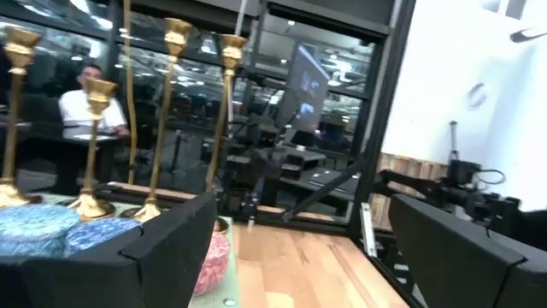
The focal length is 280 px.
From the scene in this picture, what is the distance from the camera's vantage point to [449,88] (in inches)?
119.41

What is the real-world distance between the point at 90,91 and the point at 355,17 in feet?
10.251

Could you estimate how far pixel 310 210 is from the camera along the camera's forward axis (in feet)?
3.564

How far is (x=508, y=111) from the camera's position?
283.9 cm

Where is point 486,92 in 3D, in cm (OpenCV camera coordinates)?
(230.8, -69.8, 299.9)

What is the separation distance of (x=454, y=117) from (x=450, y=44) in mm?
787

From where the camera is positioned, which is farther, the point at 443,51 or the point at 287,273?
the point at 443,51

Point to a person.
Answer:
(82,94)

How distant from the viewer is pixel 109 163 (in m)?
2.196

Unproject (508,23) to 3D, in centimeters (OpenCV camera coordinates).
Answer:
(244.8, -140.3, 289.1)

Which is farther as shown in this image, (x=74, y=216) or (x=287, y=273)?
(x=287, y=273)

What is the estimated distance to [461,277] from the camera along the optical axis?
70 mm

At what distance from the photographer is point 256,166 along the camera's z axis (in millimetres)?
611

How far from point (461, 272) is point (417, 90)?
3.471 m

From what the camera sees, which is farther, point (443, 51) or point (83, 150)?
point (443, 51)

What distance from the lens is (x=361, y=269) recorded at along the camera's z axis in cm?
64.6

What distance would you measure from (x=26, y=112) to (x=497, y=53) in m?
4.357

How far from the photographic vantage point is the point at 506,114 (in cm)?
286.4
